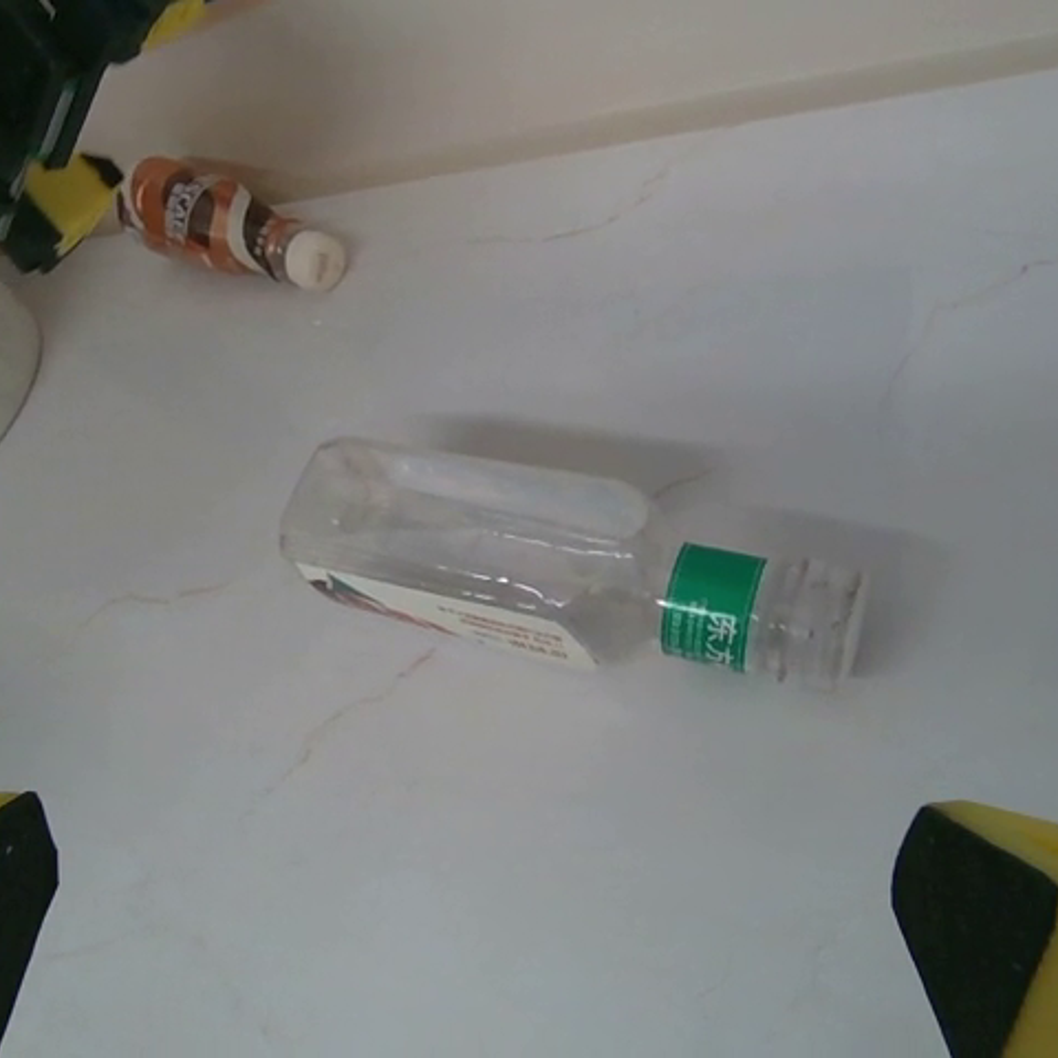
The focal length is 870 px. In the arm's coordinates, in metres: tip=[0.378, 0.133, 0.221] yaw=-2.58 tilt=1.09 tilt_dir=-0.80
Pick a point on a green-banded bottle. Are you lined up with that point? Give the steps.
Green-banded bottle: pixel (578, 583)
Spot straight below the gripper: (727, 1003)
Gap right in the picture ≈ -0.024 m
Gap up in the picture ≈ 0.120 m
Picture right, in the arm's axes = (cos(yaw), sin(yaw)) = (cos(-2.58), sin(-2.58)) = (-0.846, -0.533)
Picture up, in the arm's axes = (-sin(yaw), cos(yaw)) = (0.533, -0.846)
Move = gap right * picture right + gap up * picture up = -0.024 * (-0.846, -0.533) + 0.120 * (0.533, -0.846) = (0.084, -0.089) m
Target = tip + move = (0.378, 0.133) + (0.084, -0.089) = (0.462, 0.044) m
Length of the move = sqrt(0.084^2 + (-0.089)^2) = 0.122 m
Lined up (within 0.02 m)? 0.122 >= 0.02, so no
